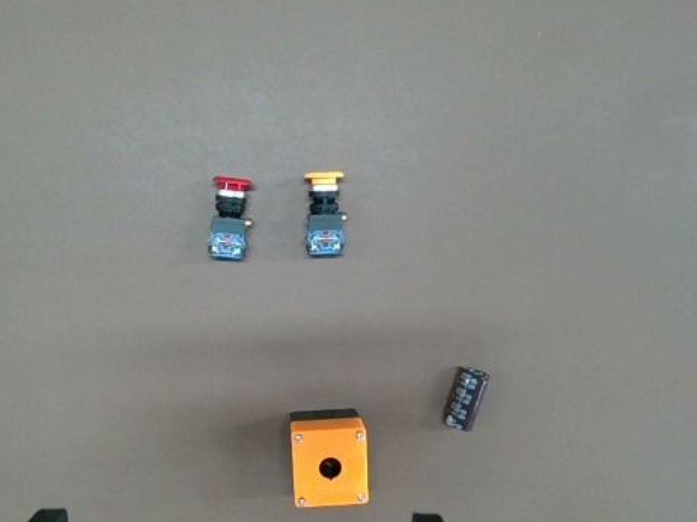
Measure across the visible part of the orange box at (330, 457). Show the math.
Actual span ≈ 7.1 cm
Edge pixels: (293, 459), (366, 457)
Span in the image = √((366 - 293)² + (459 - 457)²) = 73 px
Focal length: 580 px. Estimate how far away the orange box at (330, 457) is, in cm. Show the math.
Depth = focal length · actual span / span in the image = 580 · 7.1 / 73 = 56.4 cm
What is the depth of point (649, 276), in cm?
59.9
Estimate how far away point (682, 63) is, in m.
0.57
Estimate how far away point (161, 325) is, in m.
0.60
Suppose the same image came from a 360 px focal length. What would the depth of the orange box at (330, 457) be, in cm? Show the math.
Depth = focal length · actual span / span in the image = 360 · 7.1 / 73 = 35.0 cm
